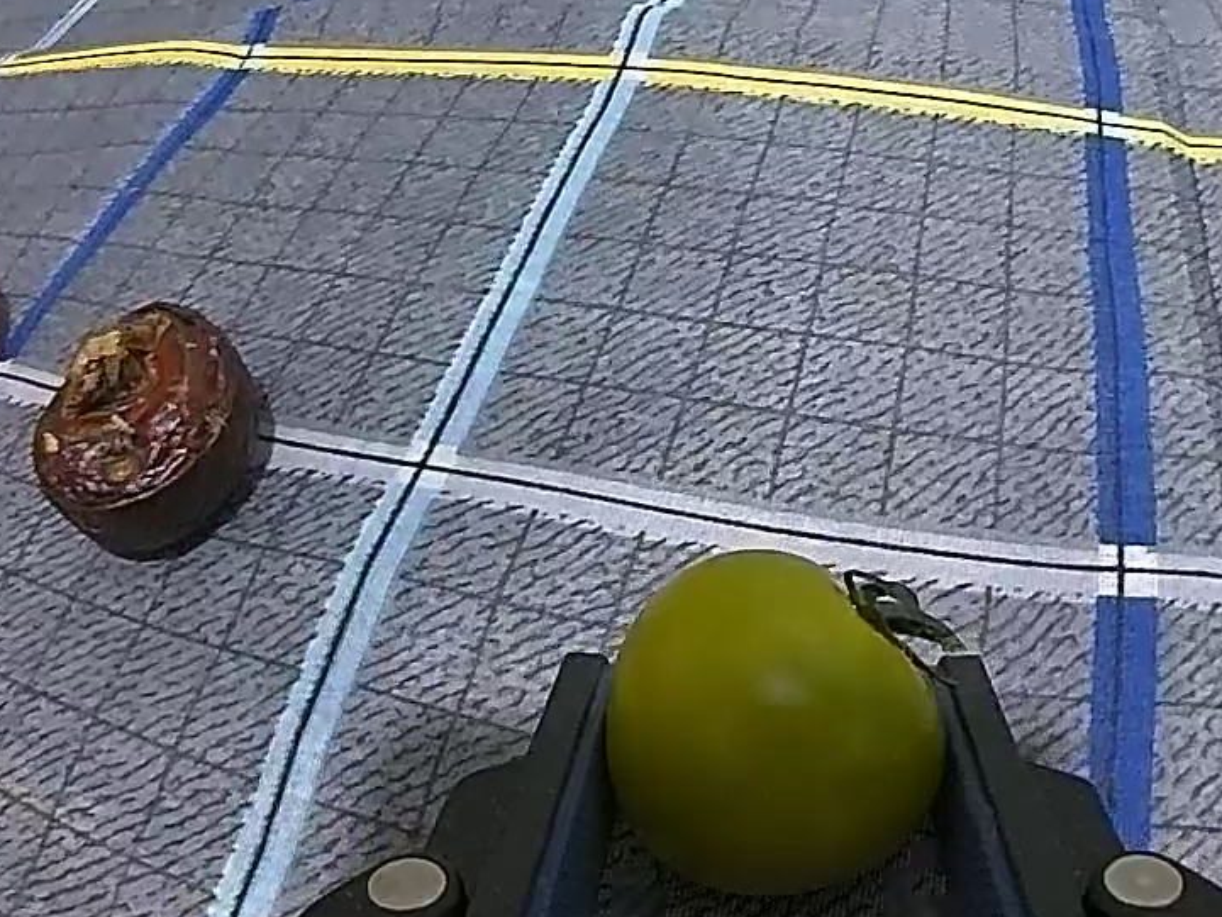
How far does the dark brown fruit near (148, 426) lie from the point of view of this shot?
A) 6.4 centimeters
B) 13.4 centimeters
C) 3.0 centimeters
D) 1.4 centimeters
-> B)
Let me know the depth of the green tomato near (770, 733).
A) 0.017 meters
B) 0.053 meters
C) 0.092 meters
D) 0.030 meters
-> C)
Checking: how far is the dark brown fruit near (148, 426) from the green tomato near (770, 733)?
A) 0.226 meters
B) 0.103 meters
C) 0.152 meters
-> B)
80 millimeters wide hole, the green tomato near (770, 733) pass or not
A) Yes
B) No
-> A)
